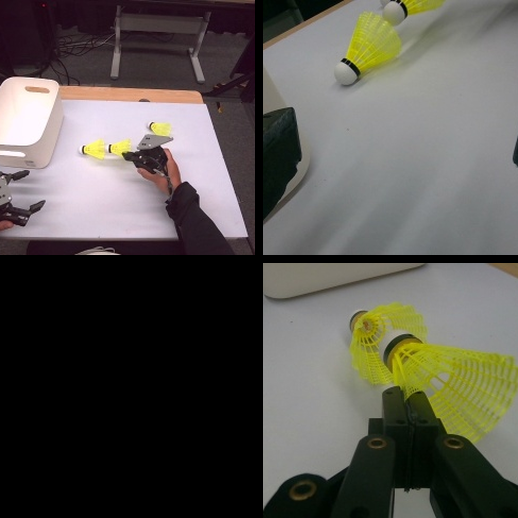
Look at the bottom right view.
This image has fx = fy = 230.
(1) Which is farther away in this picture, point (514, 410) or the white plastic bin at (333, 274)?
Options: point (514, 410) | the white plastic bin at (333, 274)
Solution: the white plastic bin at (333, 274)
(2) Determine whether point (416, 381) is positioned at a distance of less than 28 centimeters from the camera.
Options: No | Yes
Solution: Yes
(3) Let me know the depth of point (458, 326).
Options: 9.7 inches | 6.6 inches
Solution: 9.7 inches
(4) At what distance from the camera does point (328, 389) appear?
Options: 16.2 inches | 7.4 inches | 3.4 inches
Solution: 7.4 inches
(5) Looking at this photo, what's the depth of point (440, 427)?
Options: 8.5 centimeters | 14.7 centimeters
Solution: 8.5 centimeters
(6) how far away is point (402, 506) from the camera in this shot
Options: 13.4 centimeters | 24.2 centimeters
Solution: 13.4 centimeters
